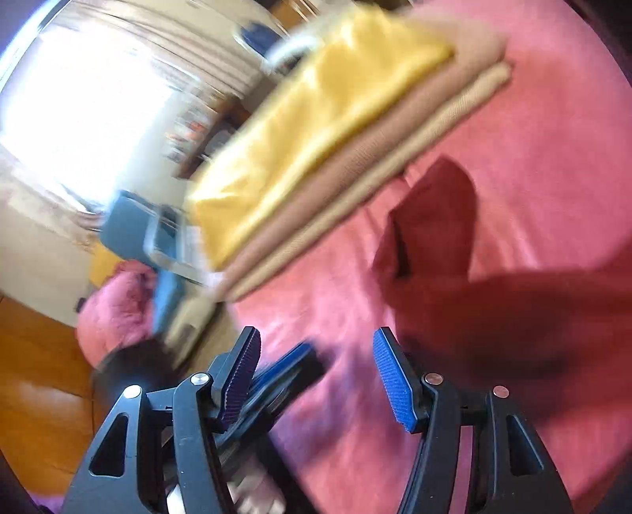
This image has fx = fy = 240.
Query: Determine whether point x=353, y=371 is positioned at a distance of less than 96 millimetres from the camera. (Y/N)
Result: N
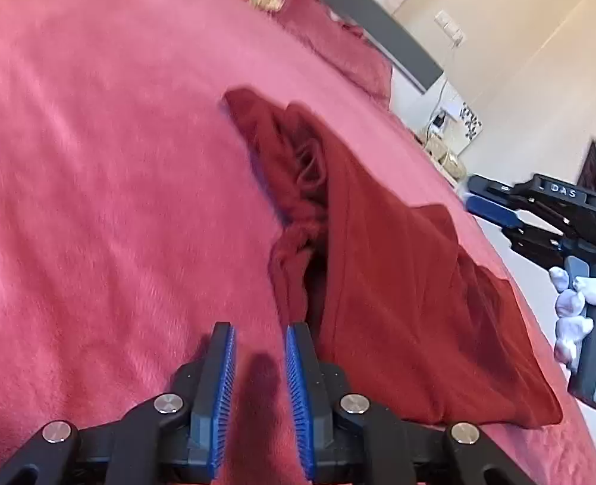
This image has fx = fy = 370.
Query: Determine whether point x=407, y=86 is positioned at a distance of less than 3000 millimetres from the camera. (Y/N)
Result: Y
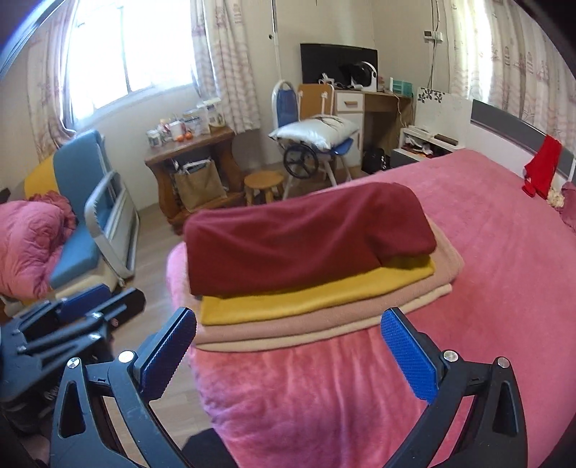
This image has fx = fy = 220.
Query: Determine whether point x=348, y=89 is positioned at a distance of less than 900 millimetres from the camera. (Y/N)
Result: N
